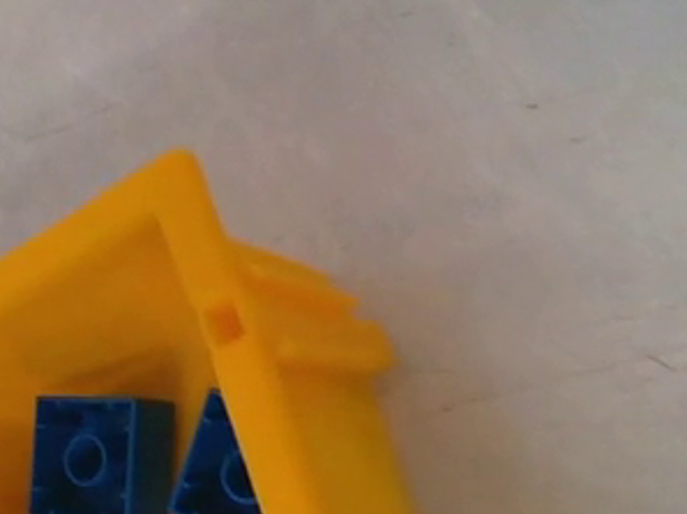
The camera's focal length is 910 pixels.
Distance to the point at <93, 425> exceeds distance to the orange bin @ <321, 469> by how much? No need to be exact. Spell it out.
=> six centimetres
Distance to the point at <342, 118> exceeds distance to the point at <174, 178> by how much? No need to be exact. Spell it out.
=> seven centimetres
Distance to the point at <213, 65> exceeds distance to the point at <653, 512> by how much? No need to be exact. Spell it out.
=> six centimetres
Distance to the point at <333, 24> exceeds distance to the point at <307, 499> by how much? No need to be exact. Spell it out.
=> ten centimetres
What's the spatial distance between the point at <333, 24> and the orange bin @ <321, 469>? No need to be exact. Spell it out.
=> thirteen centimetres
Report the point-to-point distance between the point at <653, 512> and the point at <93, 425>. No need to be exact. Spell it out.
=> fourteen centimetres
